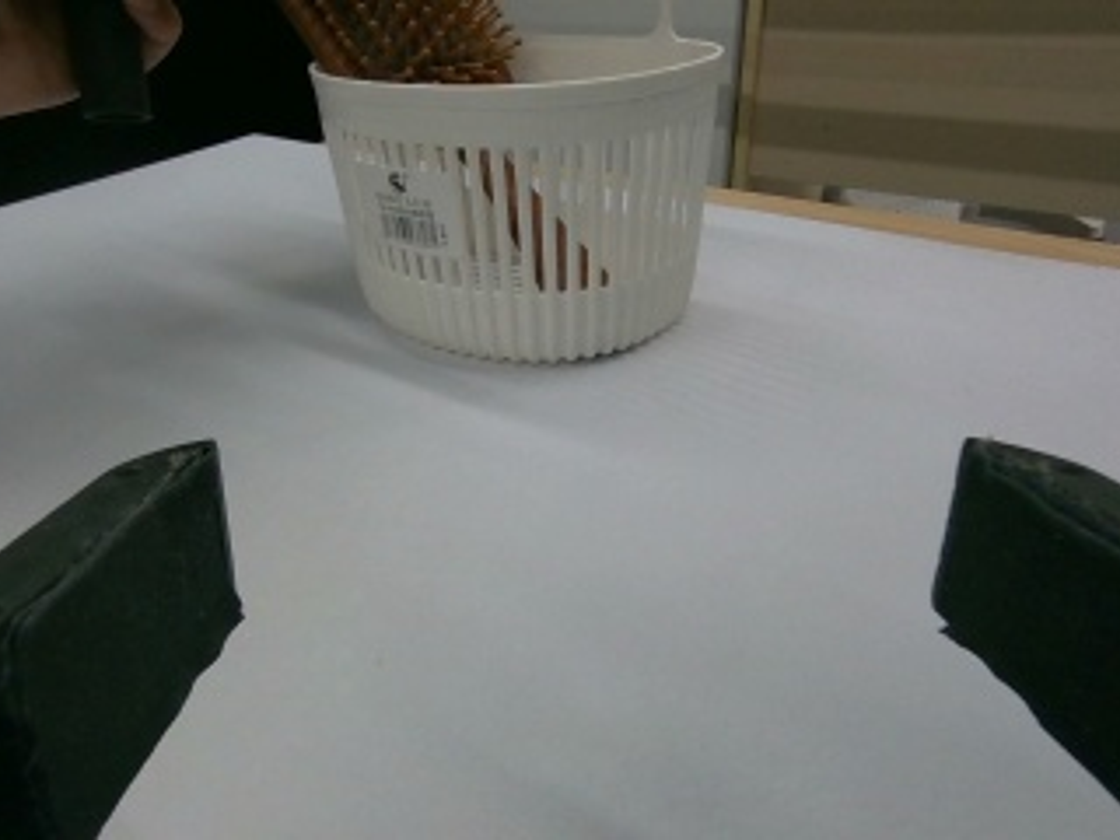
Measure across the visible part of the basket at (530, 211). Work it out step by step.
Physical span ≈ 14.0 cm
Opposite edges: (346, 228), (706, 174)
Apparent span = √((706 − 346)² + (228 − 174)²) = 364 px
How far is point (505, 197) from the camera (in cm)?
25.3
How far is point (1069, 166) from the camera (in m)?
1.171
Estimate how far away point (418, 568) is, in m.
0.204
